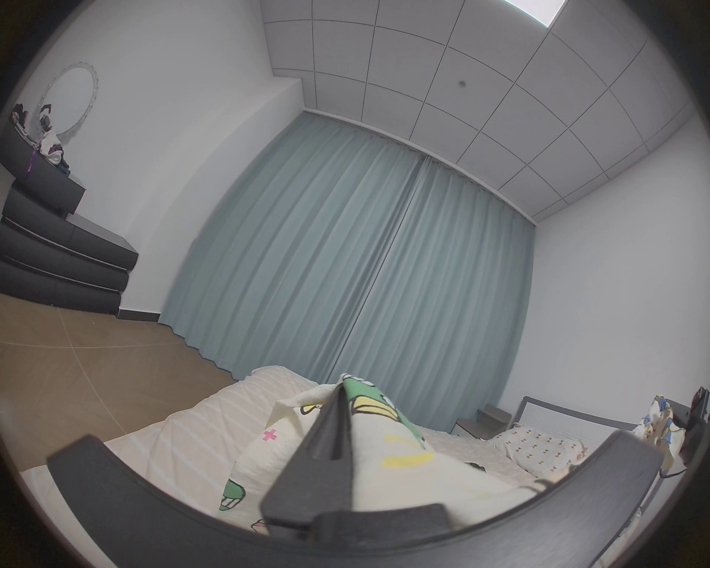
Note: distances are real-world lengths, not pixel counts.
the spot at (465,359) → the spot at (321,367) length - 1.23 m
the spot at (446,424) z-depth - 1.35 m
line length the spot at (236,141) to the spot at (514,361) - 3.41 m
camera depth of the spot at (514,361) - 1.49 m
the spot at (446,424) / the spot at (244,242) distance - 2.40 m
camera range to the spot at (236,141) - 1.34 m
